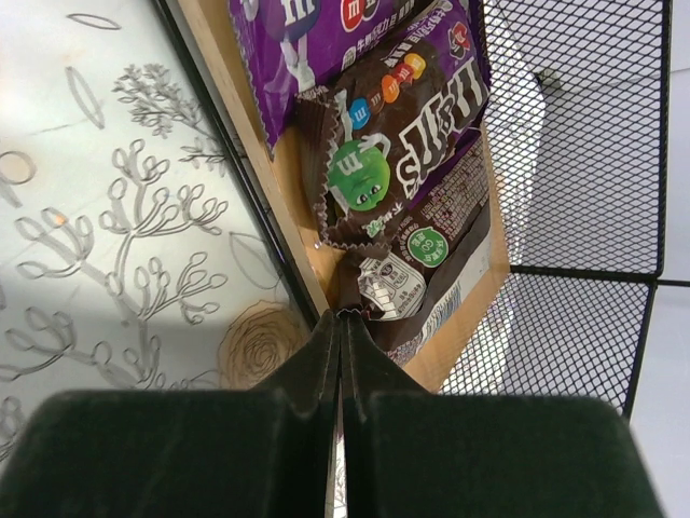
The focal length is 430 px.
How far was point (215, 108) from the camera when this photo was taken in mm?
126

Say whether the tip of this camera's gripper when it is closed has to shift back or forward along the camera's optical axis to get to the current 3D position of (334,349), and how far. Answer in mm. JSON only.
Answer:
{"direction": "back", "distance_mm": 45}

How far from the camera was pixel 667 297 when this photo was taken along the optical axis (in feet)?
1.03

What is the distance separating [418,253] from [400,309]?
0.02m

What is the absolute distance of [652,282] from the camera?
234 mm

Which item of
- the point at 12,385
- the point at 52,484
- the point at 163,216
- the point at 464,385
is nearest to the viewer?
the point at 52,484

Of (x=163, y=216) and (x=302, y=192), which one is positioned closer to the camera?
(x=163, y=216)

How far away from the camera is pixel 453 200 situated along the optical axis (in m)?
0.18

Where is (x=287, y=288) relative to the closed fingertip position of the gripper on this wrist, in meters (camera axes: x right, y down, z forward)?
(-0.020, -0.010, 0.005)

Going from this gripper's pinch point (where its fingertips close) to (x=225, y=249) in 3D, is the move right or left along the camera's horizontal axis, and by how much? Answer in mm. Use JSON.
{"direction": "left", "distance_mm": 36}

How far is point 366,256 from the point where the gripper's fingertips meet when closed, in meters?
0.03

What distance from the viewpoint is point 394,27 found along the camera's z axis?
0.15m

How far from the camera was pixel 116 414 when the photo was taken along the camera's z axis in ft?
0.11

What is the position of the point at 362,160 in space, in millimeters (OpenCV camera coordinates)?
(6, -34, 139)

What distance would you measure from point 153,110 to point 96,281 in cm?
4.7

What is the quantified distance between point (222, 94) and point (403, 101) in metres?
0.06

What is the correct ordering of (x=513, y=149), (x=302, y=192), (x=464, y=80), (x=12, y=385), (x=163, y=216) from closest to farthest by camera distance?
(x=12, y=385), (x=163, y=216), (x=302, y=192), (x=464, y=80), (x=513, y=149)

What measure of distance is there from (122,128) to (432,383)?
0.18 m

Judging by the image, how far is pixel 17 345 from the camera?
0.307 feet

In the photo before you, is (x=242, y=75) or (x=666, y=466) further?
(x=666, y=466)

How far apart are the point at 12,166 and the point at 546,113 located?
1.265 ft

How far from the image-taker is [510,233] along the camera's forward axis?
1.046 ft

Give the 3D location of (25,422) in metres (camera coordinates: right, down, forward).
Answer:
(-0.073, 0.036, 0.096)

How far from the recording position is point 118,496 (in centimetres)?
2.9

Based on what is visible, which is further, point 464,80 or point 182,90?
point 464,80

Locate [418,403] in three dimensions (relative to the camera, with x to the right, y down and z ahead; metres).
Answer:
(0.006, 0.011, 0.034)

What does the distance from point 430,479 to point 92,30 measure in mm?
120
